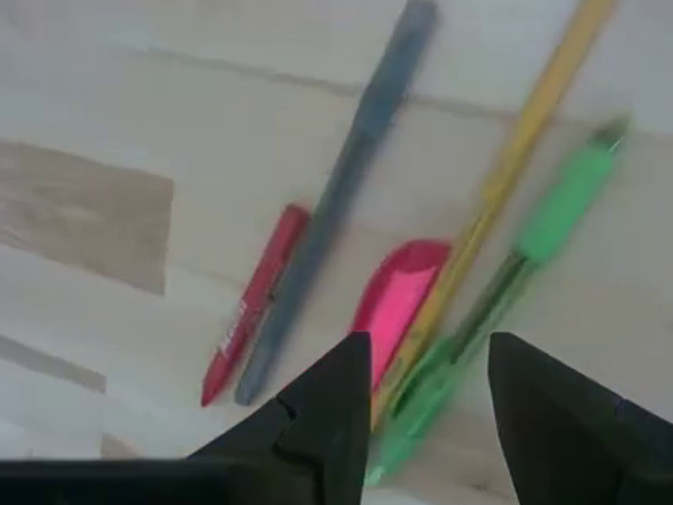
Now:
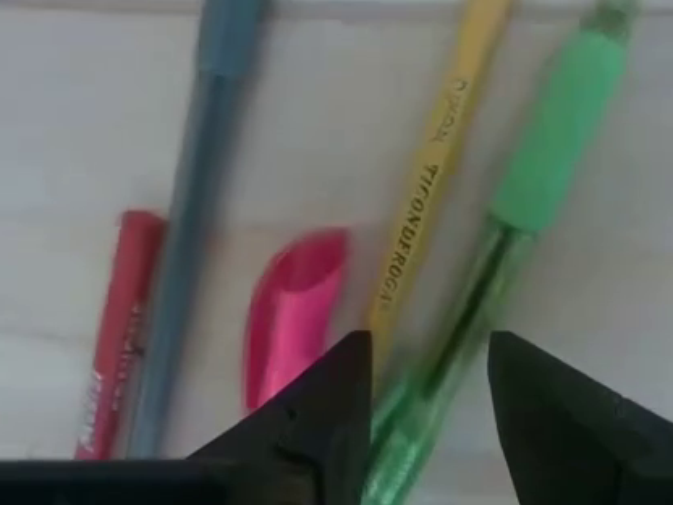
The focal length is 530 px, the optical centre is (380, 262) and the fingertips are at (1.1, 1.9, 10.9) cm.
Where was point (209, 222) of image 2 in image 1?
[339, 221]
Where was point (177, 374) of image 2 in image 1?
[293, 316]
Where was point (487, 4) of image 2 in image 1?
[533, 116]
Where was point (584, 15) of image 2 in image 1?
[593, 132]
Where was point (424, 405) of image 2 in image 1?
[450, 367]
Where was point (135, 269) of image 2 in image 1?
[284, 242]
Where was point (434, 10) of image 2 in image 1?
[501, 115]
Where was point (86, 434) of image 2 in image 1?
[225, 344]
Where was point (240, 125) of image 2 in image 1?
[371, 164]
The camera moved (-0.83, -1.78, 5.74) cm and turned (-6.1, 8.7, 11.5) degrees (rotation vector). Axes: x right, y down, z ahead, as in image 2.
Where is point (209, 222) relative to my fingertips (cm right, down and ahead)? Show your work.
In image 1: (339, 221)
Lens distortion: small
With the camera's turn undone = (339, 221) rotated by (6.1, -8.7, -11.5) degrees = (242, 180)
Shift in y = 180 - 222 = -42 px
Pixels from centre = 180 - 262 = -82 px
Depth = (focal length * move down - pixels from centre * move ahead) / shift = (530 * (-1.78) - (-82) * 5.74) / (-42) = (-943.4 - (-470.68)) / (-42) = -472.72 / (-42) = 11.3 cm
Right of the camera = (x - centre x) * depth / focal length = (209 - 380) * 11.3 / 530 = -3.6 cm
Down from the camera = (y - centre y) * depth / focal length = (222 - 262) * 11.3 / 530 = -0.9 cm
From the fingertips = (right, down, depth) - fingertips = (-3.6, -0.9, 11.3) - (1.1, 1.9, 10.9) = (-4.7, -2.8, 0.4) cm
Would the fingertips close on that exact spot? no
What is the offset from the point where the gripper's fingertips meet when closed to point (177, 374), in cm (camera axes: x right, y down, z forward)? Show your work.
In image 1: (293, 316)
Lens distortion: small
With the camera's turn undone = (293, 316) rotated by (6.1, -8.7, -11.5) degrees = (216, 286)
Shift in y = 286 - 374 = -88 px
Pixels from centre = 286 - 262 = 24 px
Depth = (focal length * move down - pixels from centre * move ahead) / shift = (530 * (-1.78) - 24 * 5.74) / (-88) = (-943.4 - 137.76) / (-88) = -1081.16 / (-88) = 12.3 cm
Right of the camera = (x - centre x) * depth / focal length = (177 - 380) * 12.3 / 530 = -4.7 cm
Down from the camera = (y - centre y) * depth / focal length = (374 - 262) * 12.3 / 530 = 2.6 cm
From the fingertips = (right, down, depth) - fingertips = (-4.7, 2.6, 12.3) - (1.1, 1.9, 10.9) = (-5.8, 0.7, 1.4) cm
Would the fingertips close on that exact spot? no
